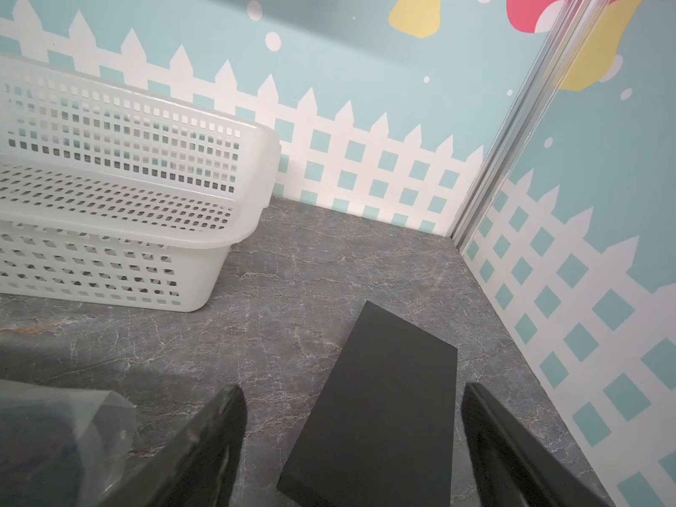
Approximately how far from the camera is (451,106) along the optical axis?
1.448ft

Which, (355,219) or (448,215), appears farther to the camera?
(448,215)

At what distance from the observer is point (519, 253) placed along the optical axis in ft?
1.383

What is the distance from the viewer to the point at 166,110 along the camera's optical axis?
0.358 m

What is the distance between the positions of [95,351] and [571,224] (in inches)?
19.75

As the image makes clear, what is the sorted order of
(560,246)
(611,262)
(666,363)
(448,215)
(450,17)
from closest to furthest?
(666,363) → (611,262) → (560,246) → (450,17) → (448,215)

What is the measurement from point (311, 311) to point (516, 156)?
416 millimetres

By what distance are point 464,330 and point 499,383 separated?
0.064 meters

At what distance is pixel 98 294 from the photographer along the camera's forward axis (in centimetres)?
23.2

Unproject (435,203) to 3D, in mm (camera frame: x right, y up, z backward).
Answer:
(189, 92, -534)

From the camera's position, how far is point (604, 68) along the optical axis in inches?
13.02

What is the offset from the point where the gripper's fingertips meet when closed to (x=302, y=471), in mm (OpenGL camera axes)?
(-24, -72, -76)

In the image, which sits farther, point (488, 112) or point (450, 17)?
point (488, 112)

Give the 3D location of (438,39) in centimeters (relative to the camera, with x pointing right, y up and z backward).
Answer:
(14.7, 29.2, -39.3)

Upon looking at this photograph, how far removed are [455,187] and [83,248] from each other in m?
0.516

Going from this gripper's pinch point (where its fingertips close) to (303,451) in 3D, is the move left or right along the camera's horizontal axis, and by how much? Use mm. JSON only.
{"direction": "left", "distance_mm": 25}

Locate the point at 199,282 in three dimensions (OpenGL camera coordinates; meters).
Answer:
(-0.106, -0.021, -0.227)

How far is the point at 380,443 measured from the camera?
0.634ft

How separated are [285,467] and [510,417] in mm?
145

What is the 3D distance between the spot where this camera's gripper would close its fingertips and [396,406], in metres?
0.140

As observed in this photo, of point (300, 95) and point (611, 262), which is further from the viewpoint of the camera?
point (300, 95)

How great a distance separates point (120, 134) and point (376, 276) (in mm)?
360

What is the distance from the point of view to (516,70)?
414 millimetres

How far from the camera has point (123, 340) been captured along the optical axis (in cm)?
23.0

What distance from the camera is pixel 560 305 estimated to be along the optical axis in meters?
0.345

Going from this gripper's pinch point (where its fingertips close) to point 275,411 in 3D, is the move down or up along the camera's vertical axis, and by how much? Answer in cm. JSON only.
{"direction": "down", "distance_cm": 6.2}

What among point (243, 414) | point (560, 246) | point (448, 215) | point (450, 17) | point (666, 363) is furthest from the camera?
point (448, 215)
